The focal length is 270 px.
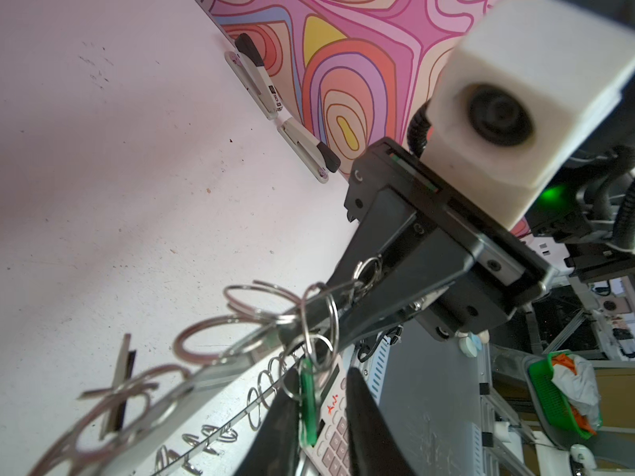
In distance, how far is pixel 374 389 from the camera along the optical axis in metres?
0.49

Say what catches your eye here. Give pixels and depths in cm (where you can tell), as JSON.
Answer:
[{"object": "key ring", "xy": [193, 356]}, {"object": "green crate", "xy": [555, 395], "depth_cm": 94.5}]

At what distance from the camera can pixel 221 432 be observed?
1.038 ft

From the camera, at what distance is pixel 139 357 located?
0.30 meters

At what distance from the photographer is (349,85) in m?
0.62

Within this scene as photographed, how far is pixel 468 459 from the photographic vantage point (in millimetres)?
592

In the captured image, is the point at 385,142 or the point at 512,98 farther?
the point at 385,142

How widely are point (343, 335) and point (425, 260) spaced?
0.05 meters

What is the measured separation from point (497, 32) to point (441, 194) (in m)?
0.07

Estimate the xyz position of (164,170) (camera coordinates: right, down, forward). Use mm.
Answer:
(-223, -93, 391)

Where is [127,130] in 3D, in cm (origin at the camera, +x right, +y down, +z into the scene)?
(-26.7, -14.2, 37.9)

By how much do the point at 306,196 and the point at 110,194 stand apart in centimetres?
33.0

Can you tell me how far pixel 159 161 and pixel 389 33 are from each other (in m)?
0.49

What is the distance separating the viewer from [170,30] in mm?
493

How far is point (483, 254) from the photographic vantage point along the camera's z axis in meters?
0.12

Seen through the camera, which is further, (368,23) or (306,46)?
(306,46)

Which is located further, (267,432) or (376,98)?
(376,98)

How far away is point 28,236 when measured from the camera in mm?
278
